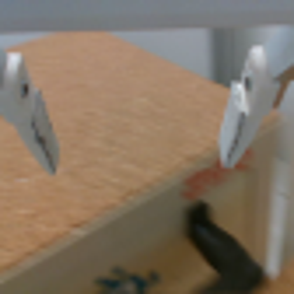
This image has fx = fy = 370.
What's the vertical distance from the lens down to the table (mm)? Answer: 197 millimetres.
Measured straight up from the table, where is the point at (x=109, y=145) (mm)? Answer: 0 millimetres.
